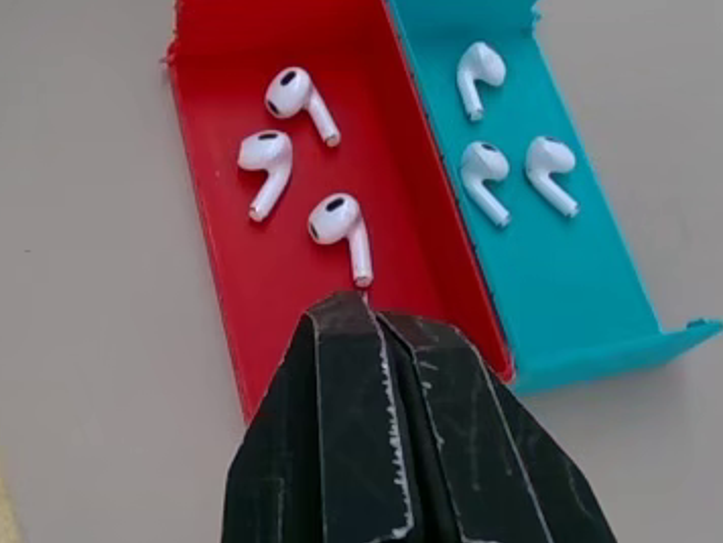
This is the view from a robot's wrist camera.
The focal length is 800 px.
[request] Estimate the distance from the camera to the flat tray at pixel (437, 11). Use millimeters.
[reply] 306 mm.
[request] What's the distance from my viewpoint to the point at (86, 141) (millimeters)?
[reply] 269 mm.
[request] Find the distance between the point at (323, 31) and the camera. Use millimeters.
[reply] 294 mm.
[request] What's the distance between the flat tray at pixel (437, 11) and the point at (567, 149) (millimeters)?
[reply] 72 mm.
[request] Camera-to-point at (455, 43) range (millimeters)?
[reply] 319 mm.
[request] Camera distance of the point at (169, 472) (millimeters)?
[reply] 230 mm.
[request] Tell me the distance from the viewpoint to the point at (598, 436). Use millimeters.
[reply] 263 mm.
